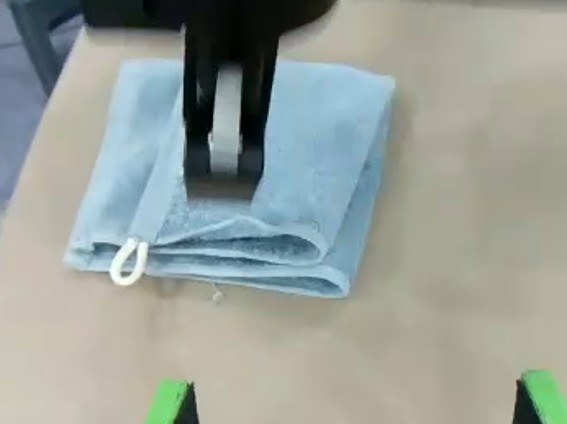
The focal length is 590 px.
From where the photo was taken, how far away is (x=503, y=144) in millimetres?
400

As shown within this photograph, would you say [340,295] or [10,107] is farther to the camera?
[10,107]

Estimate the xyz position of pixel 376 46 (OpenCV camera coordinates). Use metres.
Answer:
(0.071, -0.132, 0.456)

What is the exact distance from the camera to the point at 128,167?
0.42 m

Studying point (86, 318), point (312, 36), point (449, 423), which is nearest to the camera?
point (449, 423)

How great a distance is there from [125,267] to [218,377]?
3.89 inches

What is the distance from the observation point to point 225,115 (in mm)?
200

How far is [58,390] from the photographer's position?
35.1cm

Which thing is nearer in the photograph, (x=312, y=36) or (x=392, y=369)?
(x=392, y=369)

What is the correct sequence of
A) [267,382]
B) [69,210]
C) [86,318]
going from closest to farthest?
[267,382], [86,318], [69,210]

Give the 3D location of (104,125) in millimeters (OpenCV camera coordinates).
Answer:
(-141, -67, 447)

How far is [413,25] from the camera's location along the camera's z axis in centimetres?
46.3

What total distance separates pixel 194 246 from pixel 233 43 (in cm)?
22.3

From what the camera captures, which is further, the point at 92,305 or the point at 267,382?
the point at 92,305

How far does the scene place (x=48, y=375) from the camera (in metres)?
0.36

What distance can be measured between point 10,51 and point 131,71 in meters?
1.67

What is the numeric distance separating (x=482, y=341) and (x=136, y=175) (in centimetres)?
26.1

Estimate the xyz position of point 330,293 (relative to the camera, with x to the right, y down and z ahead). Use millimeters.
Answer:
(28, 50, 360)

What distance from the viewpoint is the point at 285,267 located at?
0.36m

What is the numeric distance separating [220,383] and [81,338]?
0.325 feet

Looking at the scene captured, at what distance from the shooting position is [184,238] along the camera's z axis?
0.38 metres

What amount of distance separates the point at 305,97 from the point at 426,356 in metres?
0.21

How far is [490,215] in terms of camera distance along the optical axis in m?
0.38
